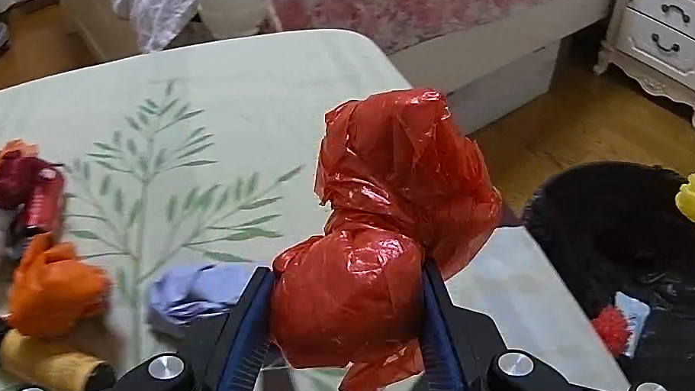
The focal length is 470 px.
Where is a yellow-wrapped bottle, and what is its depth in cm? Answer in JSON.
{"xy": [48, 356], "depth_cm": 15.1}
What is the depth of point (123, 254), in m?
0.223
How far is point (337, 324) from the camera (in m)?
0.098
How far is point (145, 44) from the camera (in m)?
0.643
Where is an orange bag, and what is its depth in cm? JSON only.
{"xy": [56, 283], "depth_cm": 15.5}
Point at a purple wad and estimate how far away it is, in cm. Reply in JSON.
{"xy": [197, 295], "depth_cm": 19.0}
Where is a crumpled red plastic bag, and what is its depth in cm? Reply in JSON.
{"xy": [384, 253], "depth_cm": 10.6}
